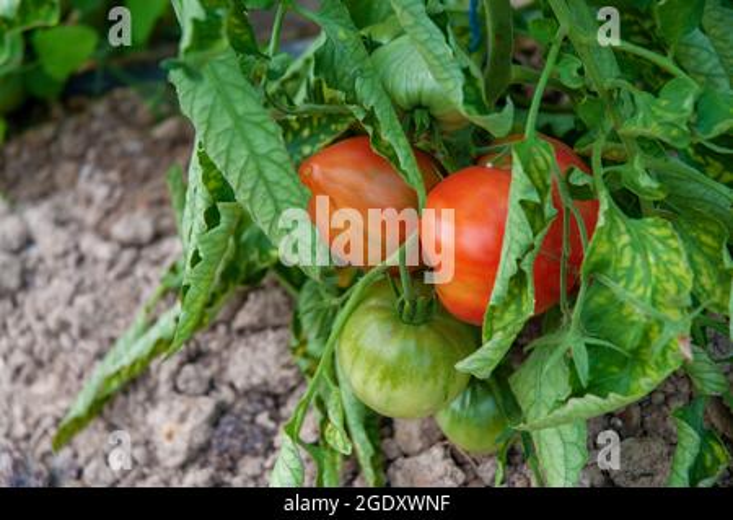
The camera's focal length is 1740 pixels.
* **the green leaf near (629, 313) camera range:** 32.6 inches.
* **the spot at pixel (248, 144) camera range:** 32.0 inches.
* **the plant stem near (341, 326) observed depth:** 34.9 inches.
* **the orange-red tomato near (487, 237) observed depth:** 33.6 inches.
